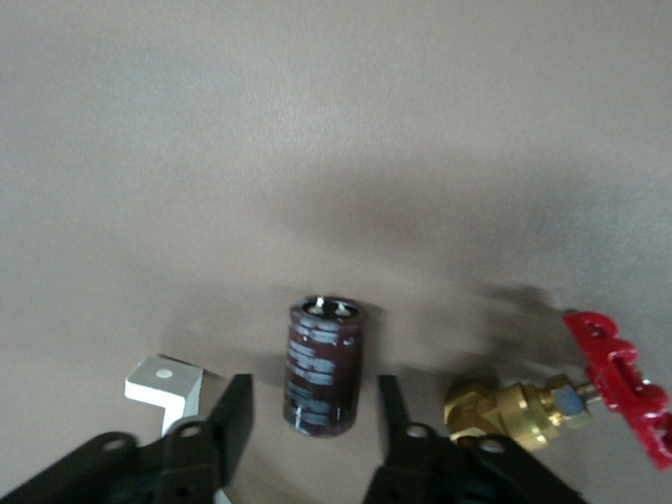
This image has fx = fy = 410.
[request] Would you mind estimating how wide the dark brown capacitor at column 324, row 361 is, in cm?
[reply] approximately 3 centimetres
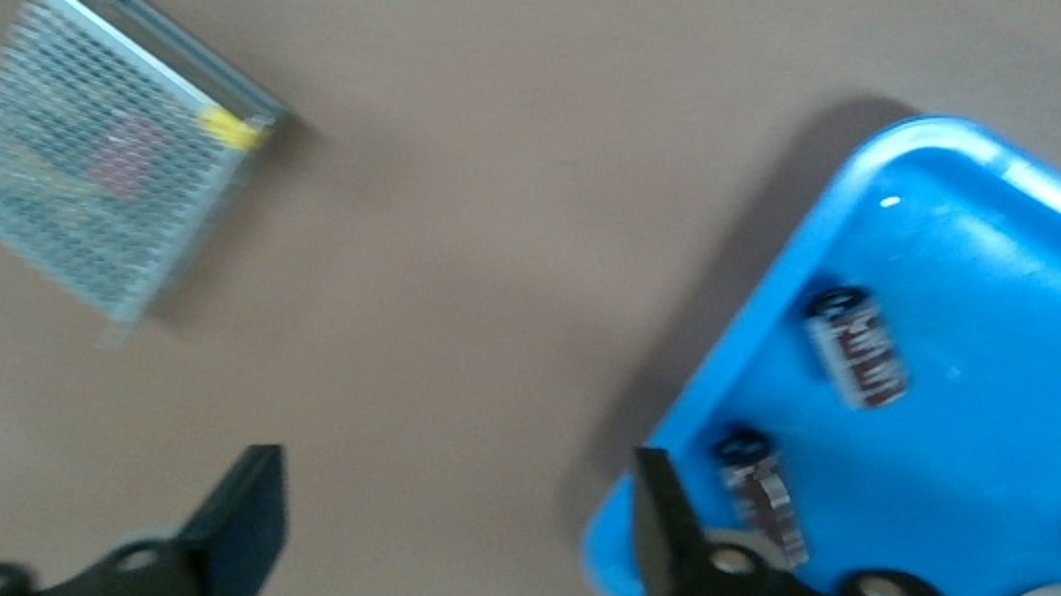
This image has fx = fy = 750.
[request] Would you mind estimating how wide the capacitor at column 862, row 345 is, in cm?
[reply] approximately 3 centimetres
